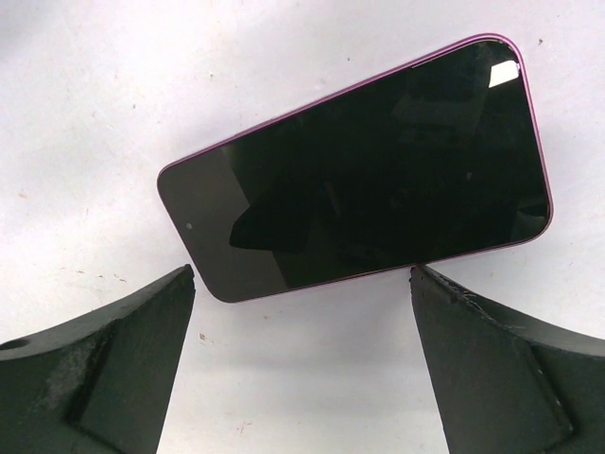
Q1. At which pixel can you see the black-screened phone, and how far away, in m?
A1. (359, 170), 0.143m

